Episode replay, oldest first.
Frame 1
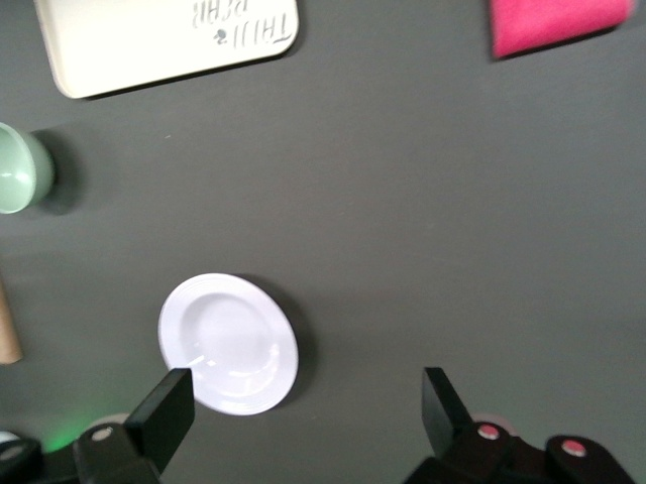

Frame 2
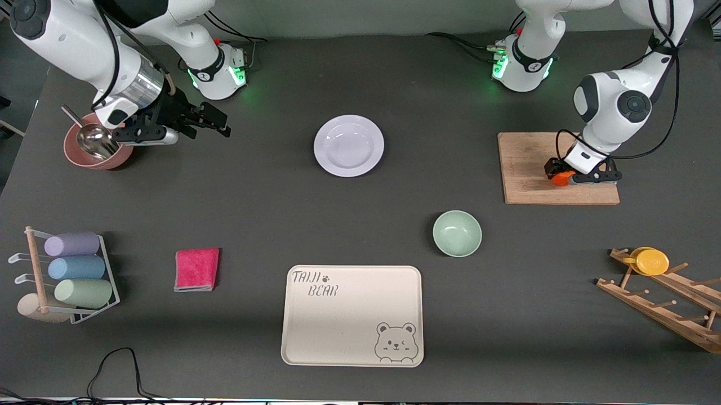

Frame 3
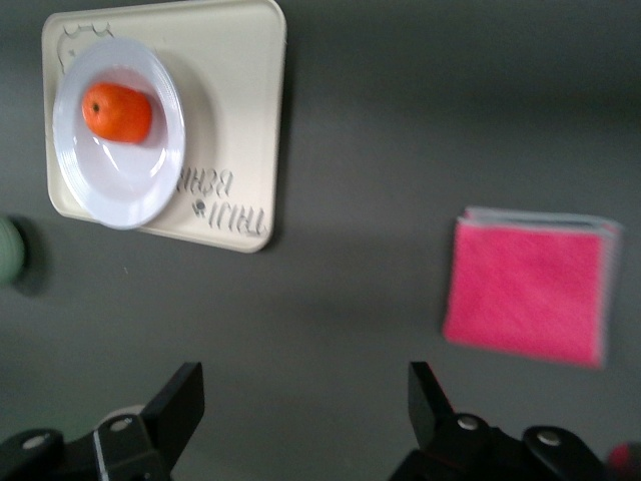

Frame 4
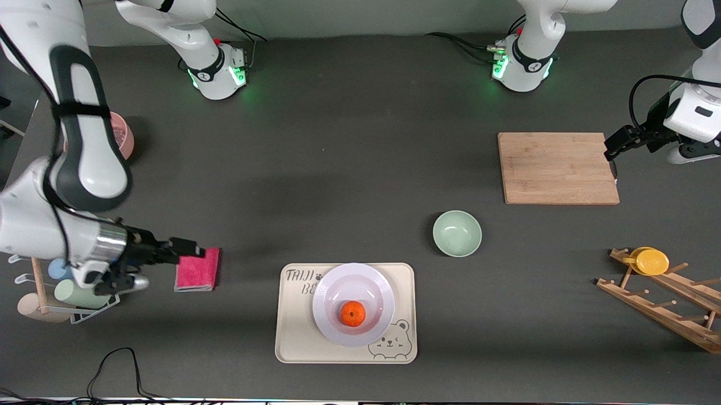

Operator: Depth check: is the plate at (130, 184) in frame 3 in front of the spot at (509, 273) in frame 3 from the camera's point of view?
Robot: No.
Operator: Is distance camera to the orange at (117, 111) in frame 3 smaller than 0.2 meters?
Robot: No.
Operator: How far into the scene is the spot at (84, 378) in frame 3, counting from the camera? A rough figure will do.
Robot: The spot at (84, 378) in frame 3 lies at roughly 0.61 meters from the camera.
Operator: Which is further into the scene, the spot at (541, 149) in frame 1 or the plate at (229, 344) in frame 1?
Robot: Of the spot at (541, 149) in frame 1 and the plate at (229, 344) in frame 1, the one sitting further away is the plate at (229, 344) in frame 1.
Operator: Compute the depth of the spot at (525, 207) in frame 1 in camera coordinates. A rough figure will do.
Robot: Relative to the camera, the spot at (525, 207) in frame 1 sits at a depth of 0.44 meters.
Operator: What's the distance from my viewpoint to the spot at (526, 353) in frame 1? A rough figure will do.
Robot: Seen from the camera, the spot at (526, 353) in frame 1 lies at a depth of 0.48 meters.
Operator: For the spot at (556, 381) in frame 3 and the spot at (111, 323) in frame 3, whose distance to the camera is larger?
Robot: Given the spot at (556, 381) in frame 3 and the spot at (111, 323) in frame 3, the farther one from the lens is the spot at (111, 323) in frame 3.
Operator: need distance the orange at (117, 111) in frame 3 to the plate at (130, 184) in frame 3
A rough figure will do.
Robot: The 3D distance between the orange at (117, 111) in frame 3 and the plate at (130, 184) in frame 3 comes to 0.11 meters.
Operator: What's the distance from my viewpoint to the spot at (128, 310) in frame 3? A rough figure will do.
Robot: Measured from the camera, the spot at (128, 310) in frame 3 is 0.55 meters away.
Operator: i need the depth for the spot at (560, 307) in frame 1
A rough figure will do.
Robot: In camera coordinates, the spot at (560, 307) in frame 1 has a depth of 0.46 meters.
